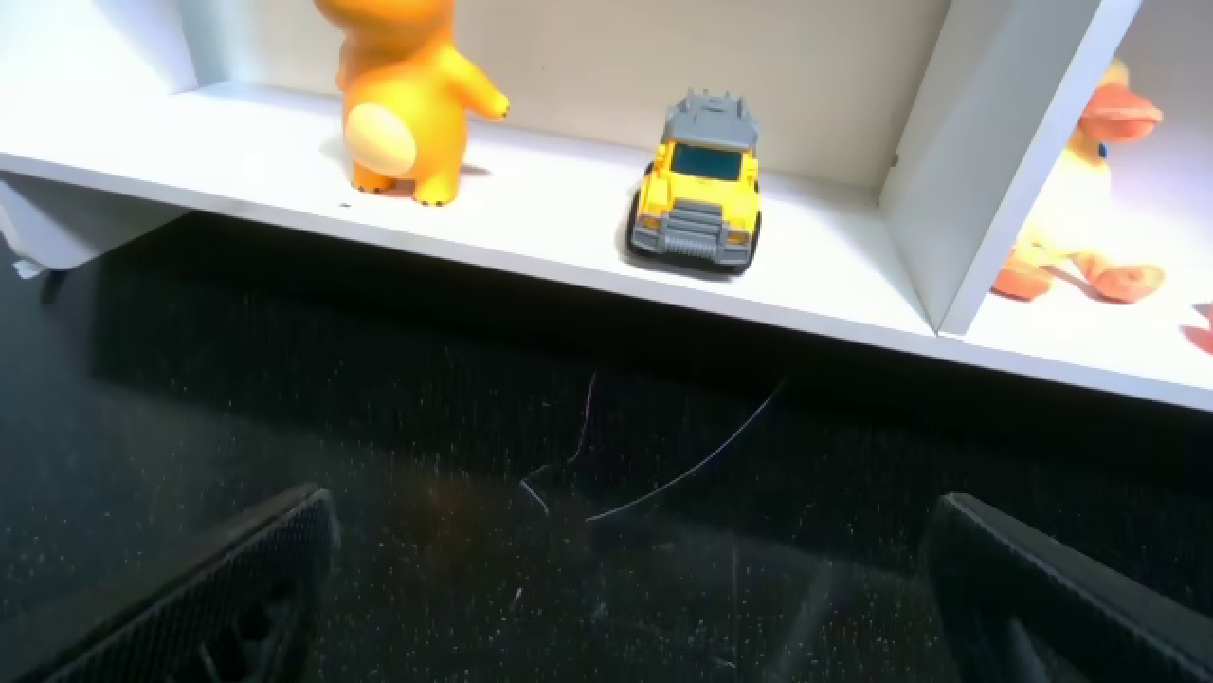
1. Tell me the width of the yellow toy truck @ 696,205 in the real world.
I'd estimate 5.4 centimeters.
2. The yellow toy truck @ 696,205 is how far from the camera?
Its depth is about 28.1 centimeters.
